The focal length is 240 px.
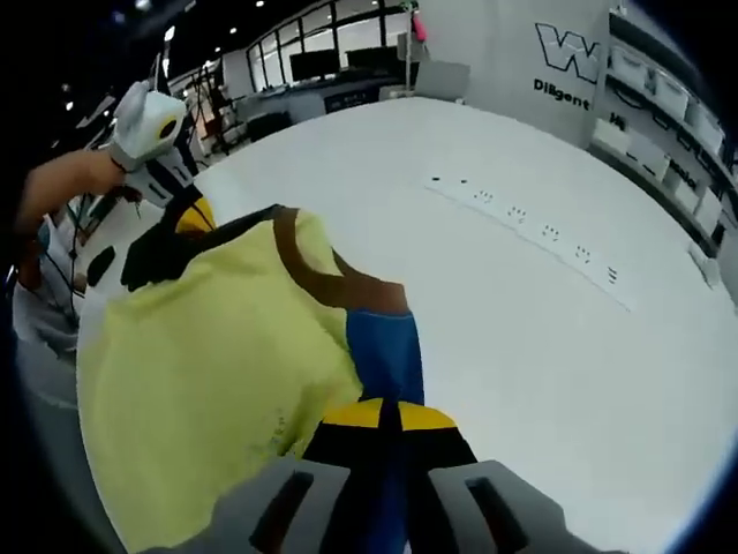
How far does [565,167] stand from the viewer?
1.072 ft

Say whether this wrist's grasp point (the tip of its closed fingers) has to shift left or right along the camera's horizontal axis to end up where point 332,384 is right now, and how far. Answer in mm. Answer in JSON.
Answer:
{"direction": "left", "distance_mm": 39}

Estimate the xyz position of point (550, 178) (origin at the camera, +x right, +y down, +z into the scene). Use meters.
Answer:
(0.267, -0.175, 0.288)

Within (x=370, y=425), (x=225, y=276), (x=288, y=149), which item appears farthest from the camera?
(x=288, y=149)

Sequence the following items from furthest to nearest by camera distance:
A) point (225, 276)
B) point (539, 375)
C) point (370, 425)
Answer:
point (225, 276)
point (539, 375)
point (370, 425)

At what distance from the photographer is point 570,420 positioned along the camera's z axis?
0.334ft

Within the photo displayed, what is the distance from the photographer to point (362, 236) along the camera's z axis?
0.208m

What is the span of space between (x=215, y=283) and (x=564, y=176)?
1.694 feet

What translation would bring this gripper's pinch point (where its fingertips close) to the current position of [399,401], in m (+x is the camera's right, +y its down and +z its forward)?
(-0.002, 0.001, -0.014)

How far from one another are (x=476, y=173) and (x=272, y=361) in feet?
1.020

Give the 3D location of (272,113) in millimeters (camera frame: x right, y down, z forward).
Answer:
(-1143, -1829, 1868)

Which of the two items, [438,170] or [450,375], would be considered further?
[438,170]

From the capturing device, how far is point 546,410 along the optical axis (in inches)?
4.33

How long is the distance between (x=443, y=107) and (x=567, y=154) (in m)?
0.392

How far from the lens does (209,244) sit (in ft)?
0.628

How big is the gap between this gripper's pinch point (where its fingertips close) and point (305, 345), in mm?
63

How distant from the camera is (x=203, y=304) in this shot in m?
0.166

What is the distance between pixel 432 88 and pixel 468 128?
1.798m

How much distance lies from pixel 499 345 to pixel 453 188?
0.188 metres

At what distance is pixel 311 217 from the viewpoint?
19.3cm

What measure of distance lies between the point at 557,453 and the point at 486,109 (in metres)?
2.499

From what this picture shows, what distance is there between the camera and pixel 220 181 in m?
0.334

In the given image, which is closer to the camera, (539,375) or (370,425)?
(370,425)

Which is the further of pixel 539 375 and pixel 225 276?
pixel 225 276

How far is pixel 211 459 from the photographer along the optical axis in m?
0.094

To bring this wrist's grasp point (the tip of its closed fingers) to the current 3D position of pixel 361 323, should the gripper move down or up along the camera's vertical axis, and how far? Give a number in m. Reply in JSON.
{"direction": "up", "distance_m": 0.037}

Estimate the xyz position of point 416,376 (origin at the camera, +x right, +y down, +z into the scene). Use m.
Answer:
(0.019, 0.047, 0.123)
